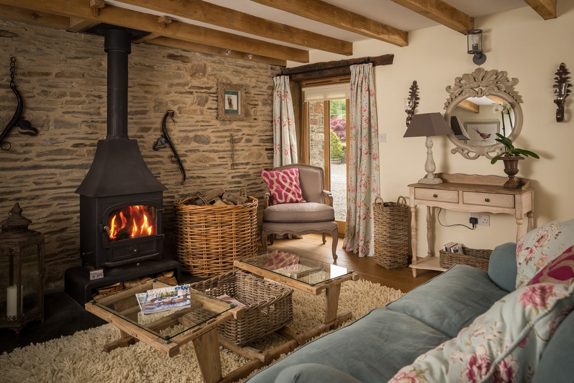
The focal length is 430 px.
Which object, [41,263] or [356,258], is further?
[356,258]

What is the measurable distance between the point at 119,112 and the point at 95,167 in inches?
20.0

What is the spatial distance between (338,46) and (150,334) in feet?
12.6

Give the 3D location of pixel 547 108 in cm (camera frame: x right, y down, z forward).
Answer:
(225, -72, 372)

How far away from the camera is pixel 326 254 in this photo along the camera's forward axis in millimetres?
4922

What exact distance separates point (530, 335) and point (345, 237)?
4.17 m

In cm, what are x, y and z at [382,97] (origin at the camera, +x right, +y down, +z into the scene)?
(106, -104, 478)

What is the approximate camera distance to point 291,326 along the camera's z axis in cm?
297

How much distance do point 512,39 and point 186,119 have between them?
329 centimetres

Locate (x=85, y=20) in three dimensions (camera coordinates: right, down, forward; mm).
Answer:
(-1611, -1367, 3449)

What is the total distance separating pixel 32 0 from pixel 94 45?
0.91 meters

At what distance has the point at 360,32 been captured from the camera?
3979 millimetres

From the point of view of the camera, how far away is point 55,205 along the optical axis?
379 centimetres

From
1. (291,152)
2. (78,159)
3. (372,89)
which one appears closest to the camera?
(78,159)

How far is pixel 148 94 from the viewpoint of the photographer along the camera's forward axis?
440cm

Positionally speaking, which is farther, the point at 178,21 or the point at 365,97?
the point at 365,97

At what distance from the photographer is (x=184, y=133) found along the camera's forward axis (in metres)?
4.73

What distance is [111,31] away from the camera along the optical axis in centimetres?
362

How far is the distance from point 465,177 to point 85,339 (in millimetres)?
3515

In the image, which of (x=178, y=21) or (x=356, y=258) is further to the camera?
(x=356, y=258)

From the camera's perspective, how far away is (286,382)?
1.16 m

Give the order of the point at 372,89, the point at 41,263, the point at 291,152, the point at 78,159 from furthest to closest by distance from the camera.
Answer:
1. the point at 291,152
2. the point at 372,89
3. the point at 78,159
4. the point at 41,263

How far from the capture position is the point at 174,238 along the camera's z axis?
4.32 metres
